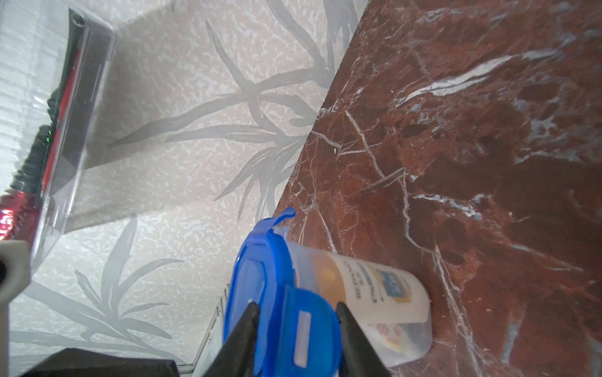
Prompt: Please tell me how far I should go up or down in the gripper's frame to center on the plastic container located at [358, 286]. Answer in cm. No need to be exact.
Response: Shift 2 cm down.

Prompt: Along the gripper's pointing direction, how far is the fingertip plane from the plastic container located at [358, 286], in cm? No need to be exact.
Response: About 3 cm, forward only.

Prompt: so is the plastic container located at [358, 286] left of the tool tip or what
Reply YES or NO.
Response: NO

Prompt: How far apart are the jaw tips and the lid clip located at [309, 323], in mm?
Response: The gap is 18 mm.

